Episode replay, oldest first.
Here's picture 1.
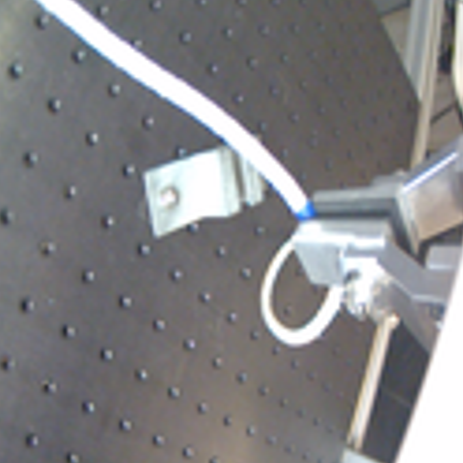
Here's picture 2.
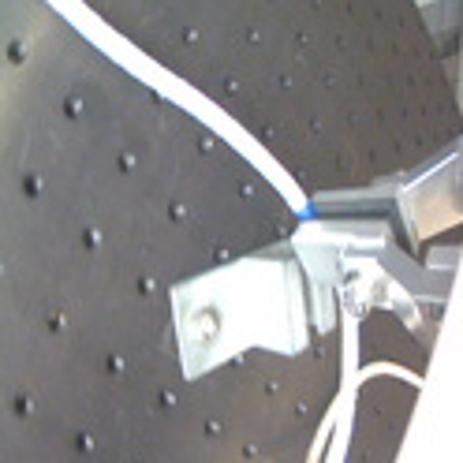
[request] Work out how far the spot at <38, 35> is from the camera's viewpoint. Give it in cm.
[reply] Approximately 11.7cm
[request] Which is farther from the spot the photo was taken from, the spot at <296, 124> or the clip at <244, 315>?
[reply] The spot at <296, 124>
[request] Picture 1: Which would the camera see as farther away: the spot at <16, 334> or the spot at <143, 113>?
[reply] The spot at <143, 113>
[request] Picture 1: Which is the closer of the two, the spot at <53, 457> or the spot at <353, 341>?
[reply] The spot at <53, 457>
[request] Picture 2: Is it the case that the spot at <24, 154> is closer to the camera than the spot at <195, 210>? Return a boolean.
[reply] True
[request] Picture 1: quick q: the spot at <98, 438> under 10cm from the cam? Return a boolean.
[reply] False
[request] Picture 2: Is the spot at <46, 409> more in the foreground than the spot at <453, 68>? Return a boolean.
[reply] True
